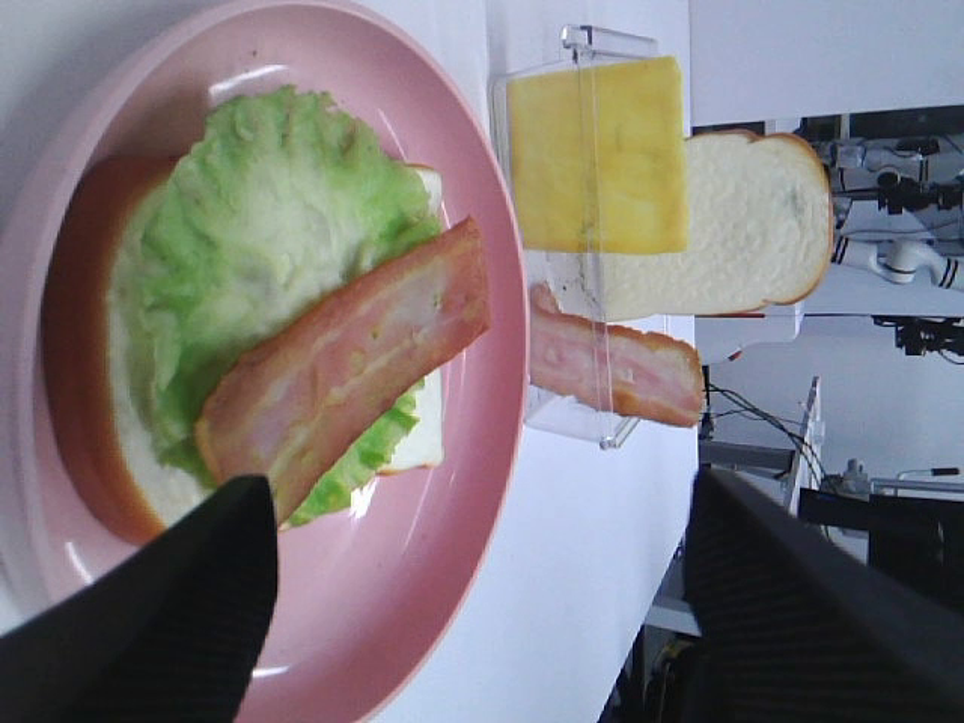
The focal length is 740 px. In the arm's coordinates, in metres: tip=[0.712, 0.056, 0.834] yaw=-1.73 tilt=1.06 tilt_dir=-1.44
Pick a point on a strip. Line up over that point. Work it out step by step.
Strip: pixel (295, 399)
Going straight down, the gripper lands at: (142, 449)
Offset right in the picture ~ 0.040 m
Offset up in the picture ~ 0.004 m
Picture right, in the arm's axes = (cos(yaw), sin(yaw)) = (cos(-1.73), sin(-1.73)) = (-0.159, -0.987)
Picture up, in the arm's axes = (-sin(yaw), cos(yaw)) = (0.987, -0.159)
Move = offset right * picture right + offset up * picture up = 0.040 * (-0.159, -0.987) + 0.004 * (0.987, -0.159) = (-0.002, -0.040) m
Target = tip + move = (0.712, 0.056) + (-0.002, -0.040) = (0.710, 0.016) m
Length of the move = sqrt((-0.002)**2 + (-0.040)**2) = 0.040 m
Lined up before the move (within 0.02 m)? 0.040 >= 0.02, so no
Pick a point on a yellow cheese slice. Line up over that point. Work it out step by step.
Yellow cheese slice: pixel (610, 195)
Going straight down, the gripper lands at: (142, 449)
Offset right in the picture ~ 0.213 m
Offset up in the picture ~ 0.069 m
Picture right, in the arm's axes = (cos(yaw), sin(yaw)) = (cos(-1.73), sin(-1.73)) = (-0.159, -0.987)
Picture up, in the arm's axes = (-sin(yaw), cos(yaw)) = (0.987, -0.159)
Move = offset right * picture right + offset up * picture up = 0.213 * (-0.159, -0.987) + 0.069 * (0.987, -0.159) = (0.034, -0.221) m
Target = tip + move = (0.712, 0.056) + (0.034, -0.221) = (0.746, -0.165) m
Length of the move = sqrt(0.034**2 + (-0.221)**2) = 0.224 m
Lined up before the move (within 0.02 m)? 0.224 >= 0.02, so no
